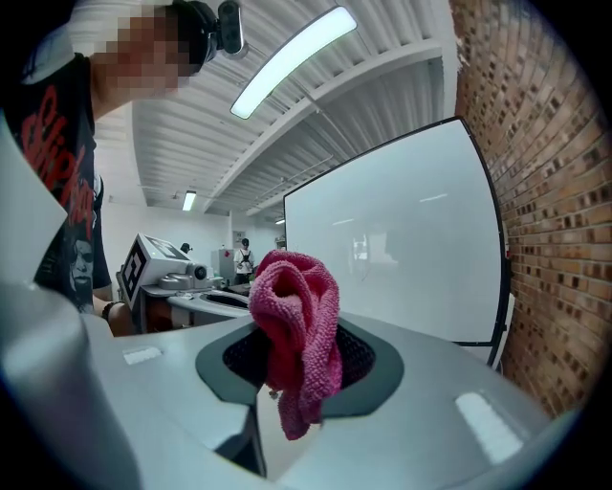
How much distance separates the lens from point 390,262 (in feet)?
1.765

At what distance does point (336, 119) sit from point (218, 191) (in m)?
2.491

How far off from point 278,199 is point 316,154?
1.573m

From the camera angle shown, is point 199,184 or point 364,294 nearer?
point 364,294

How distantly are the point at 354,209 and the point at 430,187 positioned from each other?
13.24 inches

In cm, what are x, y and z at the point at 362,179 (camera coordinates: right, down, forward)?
(27.7, -28.4, 62.0)

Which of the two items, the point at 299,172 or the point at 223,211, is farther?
the point at 223,211

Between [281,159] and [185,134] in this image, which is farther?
[281,159]

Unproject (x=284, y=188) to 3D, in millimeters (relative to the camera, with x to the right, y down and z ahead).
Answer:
(-412, -1151, 3069)

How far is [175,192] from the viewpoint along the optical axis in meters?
2.493

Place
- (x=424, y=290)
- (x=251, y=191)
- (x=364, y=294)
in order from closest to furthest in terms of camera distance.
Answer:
(x=424, y=290) → (x=364, y=294) → (x=251, y=191)

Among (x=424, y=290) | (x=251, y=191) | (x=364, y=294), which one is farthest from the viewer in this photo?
(x=251, y=191)

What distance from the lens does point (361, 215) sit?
63.1 cm

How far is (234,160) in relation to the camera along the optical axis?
198.7 cm

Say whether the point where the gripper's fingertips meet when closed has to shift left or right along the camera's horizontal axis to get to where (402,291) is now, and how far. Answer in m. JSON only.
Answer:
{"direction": "right", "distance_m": 0.402}

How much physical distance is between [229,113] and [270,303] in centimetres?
192.2

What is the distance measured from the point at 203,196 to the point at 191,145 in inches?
60.29

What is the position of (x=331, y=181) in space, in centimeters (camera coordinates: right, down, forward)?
(15.3, -32.4, 75.5)

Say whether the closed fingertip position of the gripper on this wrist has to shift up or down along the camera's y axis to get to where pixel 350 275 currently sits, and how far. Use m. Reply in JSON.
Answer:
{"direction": "down", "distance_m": 0.115}

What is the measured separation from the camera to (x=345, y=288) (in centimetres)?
69.2

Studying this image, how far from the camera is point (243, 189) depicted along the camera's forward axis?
2.962 m

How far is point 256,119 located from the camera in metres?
1.301

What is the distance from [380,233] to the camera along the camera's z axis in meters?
0.570

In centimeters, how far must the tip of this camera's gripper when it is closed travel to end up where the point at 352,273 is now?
62.1

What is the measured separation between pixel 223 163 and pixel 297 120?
1435 millimetres

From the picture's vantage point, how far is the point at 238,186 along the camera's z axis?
2806 mm

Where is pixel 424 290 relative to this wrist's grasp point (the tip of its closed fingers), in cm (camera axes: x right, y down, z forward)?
(46.1, 13.5, 33.1)
